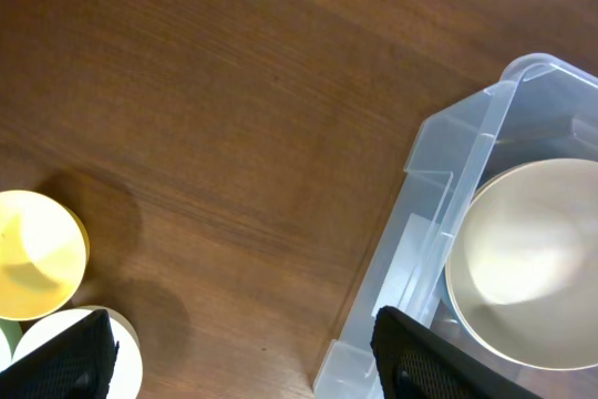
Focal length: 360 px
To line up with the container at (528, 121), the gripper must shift right.
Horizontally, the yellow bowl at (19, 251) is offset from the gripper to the left.
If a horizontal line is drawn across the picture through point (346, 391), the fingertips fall above it.
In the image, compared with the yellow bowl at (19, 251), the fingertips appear lower.
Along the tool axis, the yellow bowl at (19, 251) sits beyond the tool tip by 9.4 inches.
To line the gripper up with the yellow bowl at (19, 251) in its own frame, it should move 9.4 inches left and 5.4 inches down.
